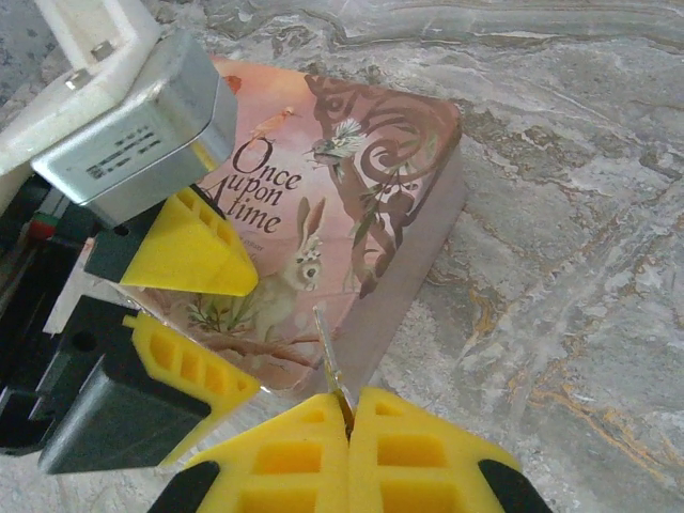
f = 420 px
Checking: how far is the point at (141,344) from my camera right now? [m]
0.12
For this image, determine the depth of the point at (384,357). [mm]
264
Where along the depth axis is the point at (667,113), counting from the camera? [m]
0.27
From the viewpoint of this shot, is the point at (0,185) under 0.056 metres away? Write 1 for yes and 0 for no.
0
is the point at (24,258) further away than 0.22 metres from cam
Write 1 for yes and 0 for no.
0
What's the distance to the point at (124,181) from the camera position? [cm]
11
